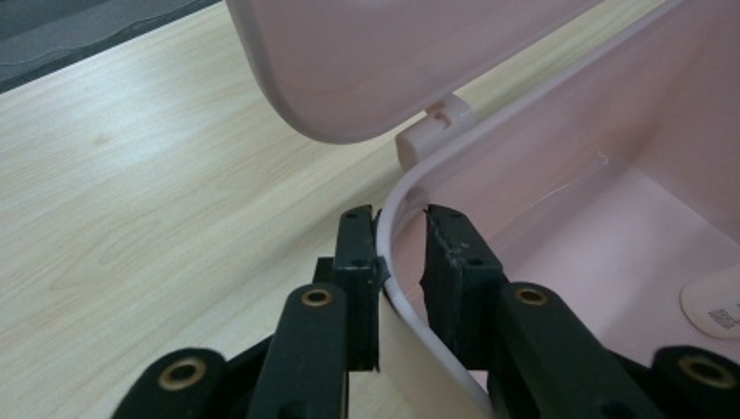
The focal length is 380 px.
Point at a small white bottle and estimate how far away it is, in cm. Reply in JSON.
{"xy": [711, 295], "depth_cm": 19.3}
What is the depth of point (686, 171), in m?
0.224
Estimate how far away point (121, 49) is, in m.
0.292
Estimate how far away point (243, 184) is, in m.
0.235
